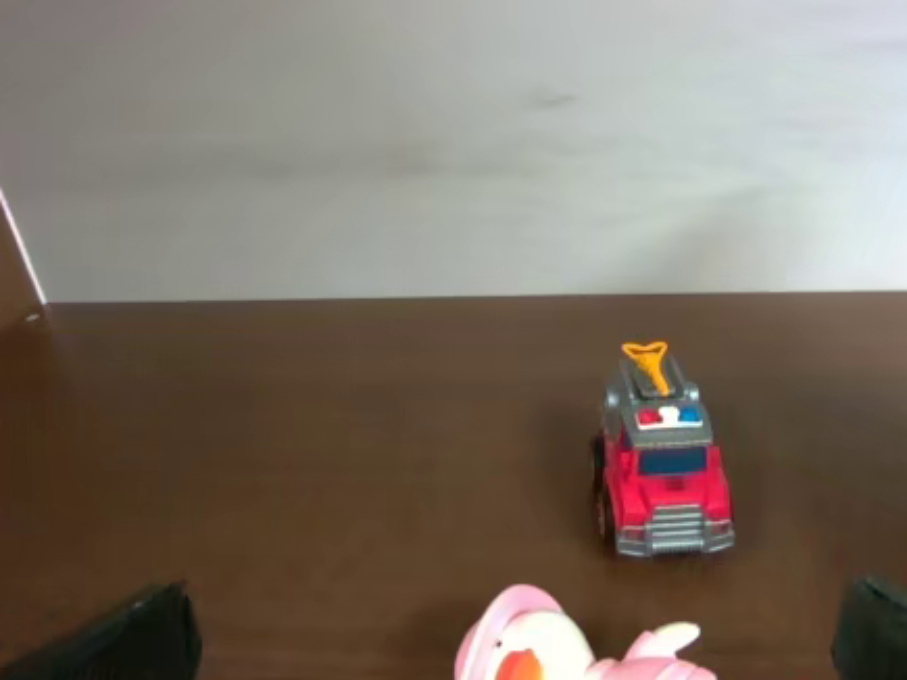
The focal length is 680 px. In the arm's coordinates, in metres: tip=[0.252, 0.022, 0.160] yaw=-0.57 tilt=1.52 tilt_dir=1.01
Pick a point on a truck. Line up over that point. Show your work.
Truck: at (659, 482)
Spot straight below the gripper: below the image
Error right in the image ≈ 0.060 m
Error up in the image ≈ 0.194 m
Image right, in the arm's axes = (cos(yaw), sin(yaw)) = (cos(-0.57), sin(-0.57)) = (0.842, -0.540)
Image up, in the arm's axes = (-sin(yaw), cos(yaw)) = (0.540, 0.842)
Move = error right × image right + error up × image up = 0.060 × (0.842, -0.540) + 0.194 × (0.540, 0.842) = (0.155, 0.131) m
New position = tip + move = (0.252, 0.022) + (0.155, 0.131) = (0.407, 0.153) m
Distance to move = √(0.155² + 0.131²) = 0.203 m
Lined up already (within 0.02 m)? 0.203 ≥ 0.02, so no
